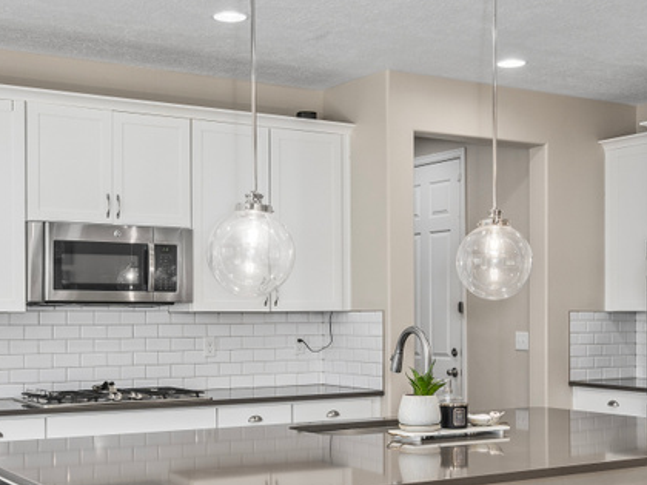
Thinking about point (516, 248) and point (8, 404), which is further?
point (8, 404)

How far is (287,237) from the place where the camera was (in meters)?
3.23

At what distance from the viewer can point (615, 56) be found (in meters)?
5.63

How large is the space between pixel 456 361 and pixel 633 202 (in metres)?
1.52

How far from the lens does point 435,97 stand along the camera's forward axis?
614 centimetres

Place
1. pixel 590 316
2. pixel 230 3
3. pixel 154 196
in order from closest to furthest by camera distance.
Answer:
pixel 230 3 < pixel 154 196 < pixel 590 316

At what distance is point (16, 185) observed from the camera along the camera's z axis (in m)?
5.21

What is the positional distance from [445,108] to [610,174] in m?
1.29

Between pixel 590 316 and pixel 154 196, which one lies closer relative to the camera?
pixel 154 196

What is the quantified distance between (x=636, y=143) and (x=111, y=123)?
3.18 meters

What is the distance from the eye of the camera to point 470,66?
5827 mm

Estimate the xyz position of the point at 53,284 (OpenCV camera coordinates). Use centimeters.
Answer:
(-133, 21, 524)

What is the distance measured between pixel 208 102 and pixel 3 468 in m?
3.50

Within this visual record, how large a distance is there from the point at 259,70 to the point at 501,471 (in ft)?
11.9

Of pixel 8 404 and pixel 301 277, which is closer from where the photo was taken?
pixel 8 404

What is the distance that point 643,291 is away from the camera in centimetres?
647

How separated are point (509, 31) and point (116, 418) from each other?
2624 mm

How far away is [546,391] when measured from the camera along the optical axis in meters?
6.54

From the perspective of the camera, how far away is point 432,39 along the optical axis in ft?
17.2

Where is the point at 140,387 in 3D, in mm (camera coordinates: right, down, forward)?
(-1007, 800, 5846)

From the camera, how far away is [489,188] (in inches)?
273

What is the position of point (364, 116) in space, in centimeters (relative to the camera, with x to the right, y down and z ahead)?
(23, -72, 615)

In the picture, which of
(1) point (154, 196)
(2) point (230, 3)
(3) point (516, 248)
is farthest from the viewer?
(1) point (154, 196)
